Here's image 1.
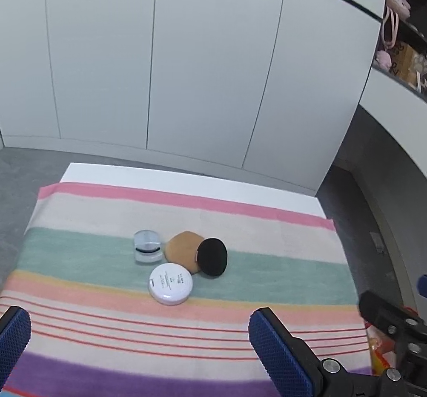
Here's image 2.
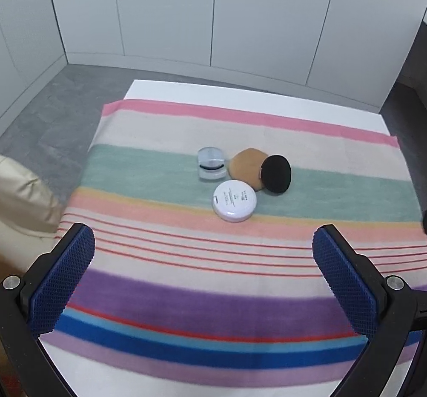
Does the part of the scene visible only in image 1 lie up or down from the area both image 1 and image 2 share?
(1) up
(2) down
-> 1
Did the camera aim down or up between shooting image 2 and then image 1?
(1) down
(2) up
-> 2
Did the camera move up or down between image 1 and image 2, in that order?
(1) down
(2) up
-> 1
